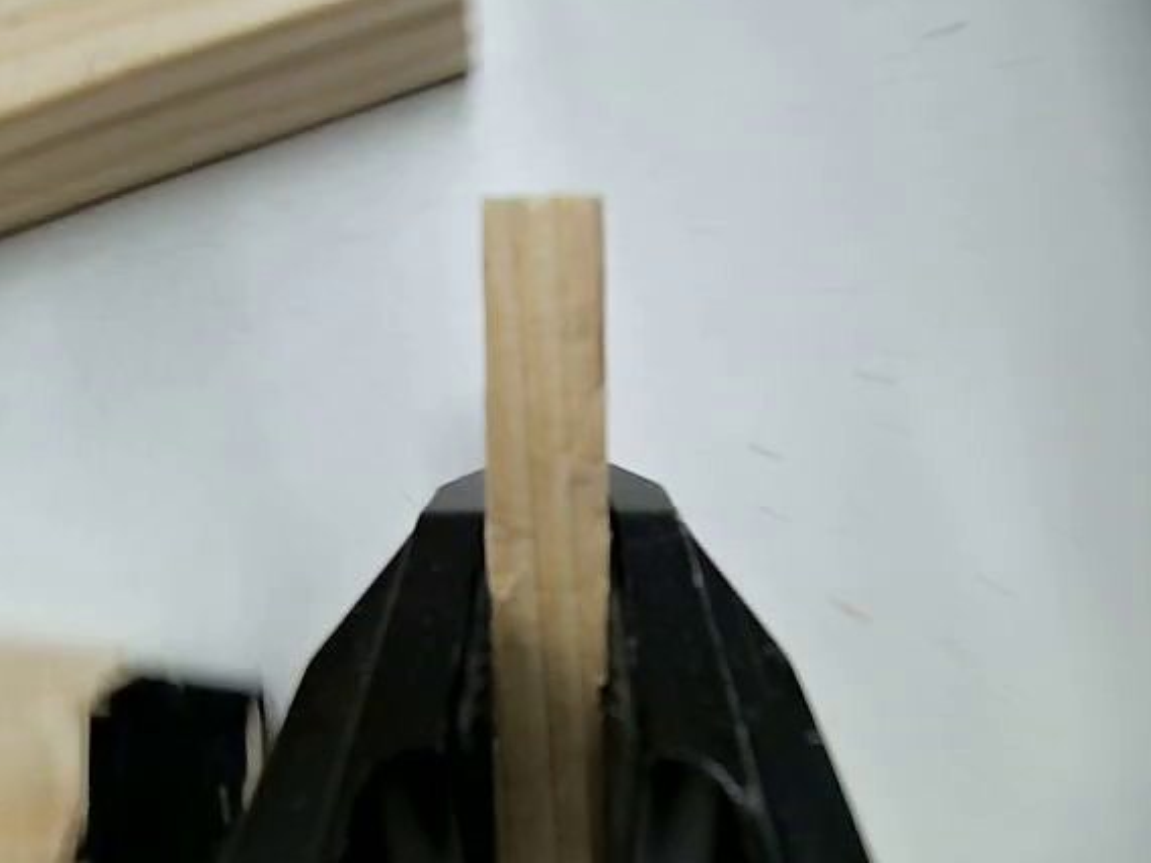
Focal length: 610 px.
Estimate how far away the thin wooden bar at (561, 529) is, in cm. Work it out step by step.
True size ~ 1.3 cm
Opposite edges: (485, 529), (608, 529)
Apparent size = 608 - 485 = 123 px
Distance from the camera = focal length * true size / apparent size = 610 * 1.3 / 123 = 6.4 cm
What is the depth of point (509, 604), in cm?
6.4
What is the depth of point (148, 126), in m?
0.115
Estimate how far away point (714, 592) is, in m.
0.064
